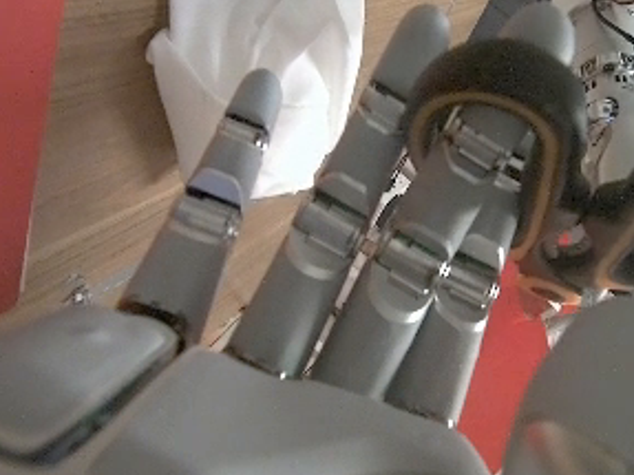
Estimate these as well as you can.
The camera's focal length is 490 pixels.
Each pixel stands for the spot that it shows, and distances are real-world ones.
pixel (45, 76) to pixel (155, 47) straight line:
9.8 cm
pixel (182, 104) depth estimate:
35.9 cm
depth diff pixel (233, 49) - pixel (78, 400):
29.0 cm
distance from camera to pixel (213, 381):
7.6 cm
pixel (155, 47) behind pixel (45, 76) (depth):
8.5 cm
pixel (414, 381) range from camera:
10.1 cm
